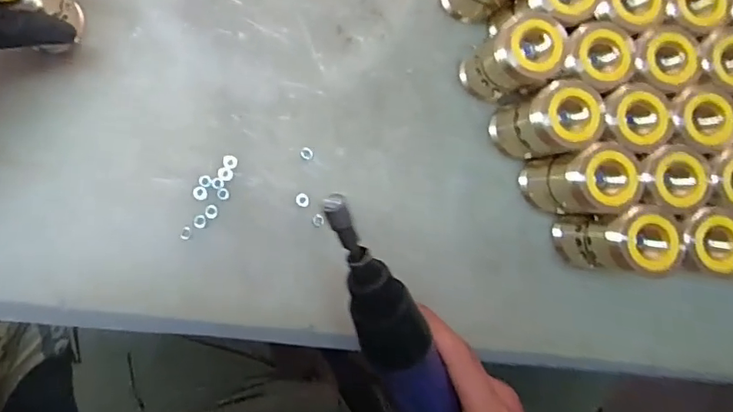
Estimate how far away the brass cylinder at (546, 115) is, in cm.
34.2
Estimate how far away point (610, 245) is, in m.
0.318
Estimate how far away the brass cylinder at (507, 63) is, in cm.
34.3
